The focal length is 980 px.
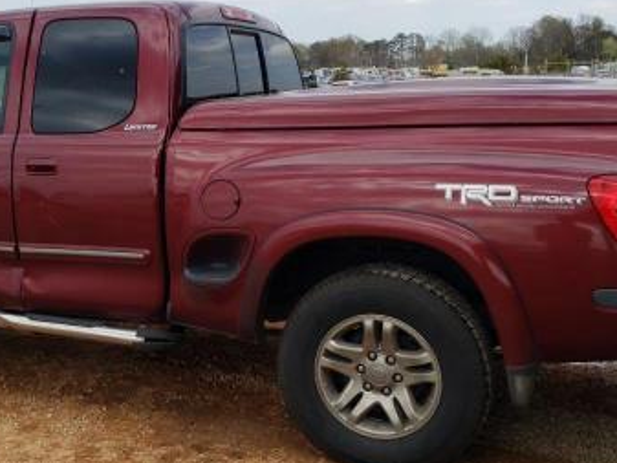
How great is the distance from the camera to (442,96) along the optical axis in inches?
150

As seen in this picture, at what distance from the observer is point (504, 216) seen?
3.52 meters

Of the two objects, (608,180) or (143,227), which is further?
(143,227)

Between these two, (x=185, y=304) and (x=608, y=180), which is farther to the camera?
(x=185, y=304)

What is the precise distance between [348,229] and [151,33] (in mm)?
1381

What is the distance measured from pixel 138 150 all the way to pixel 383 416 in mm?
1511

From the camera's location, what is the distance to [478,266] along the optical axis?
354cm

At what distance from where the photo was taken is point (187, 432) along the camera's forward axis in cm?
435

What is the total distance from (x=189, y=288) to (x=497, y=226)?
1.32 meters

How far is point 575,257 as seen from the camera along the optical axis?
347 centimetres

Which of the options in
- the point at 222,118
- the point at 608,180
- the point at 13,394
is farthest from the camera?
the point at 13,394

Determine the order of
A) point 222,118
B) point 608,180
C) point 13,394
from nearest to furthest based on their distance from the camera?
point 608,180 → point 222,118 → point 13,394

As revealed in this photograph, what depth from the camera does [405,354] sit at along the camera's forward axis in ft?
12.3

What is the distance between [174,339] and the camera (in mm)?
4257

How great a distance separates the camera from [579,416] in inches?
182

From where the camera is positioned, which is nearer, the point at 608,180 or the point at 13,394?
the point at 608,180

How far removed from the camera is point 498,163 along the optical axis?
3.55 m

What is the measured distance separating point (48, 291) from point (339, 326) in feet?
4.70

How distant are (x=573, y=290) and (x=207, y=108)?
165 centimetres

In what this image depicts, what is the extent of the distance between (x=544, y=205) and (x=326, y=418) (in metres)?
1.19

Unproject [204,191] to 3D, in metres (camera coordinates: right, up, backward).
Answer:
(-0.43, 0.17, -4.00)

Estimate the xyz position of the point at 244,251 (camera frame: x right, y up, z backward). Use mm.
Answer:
(-262, -82, -3961)

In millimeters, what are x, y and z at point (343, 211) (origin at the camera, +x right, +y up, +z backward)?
(130, 76, -3725)
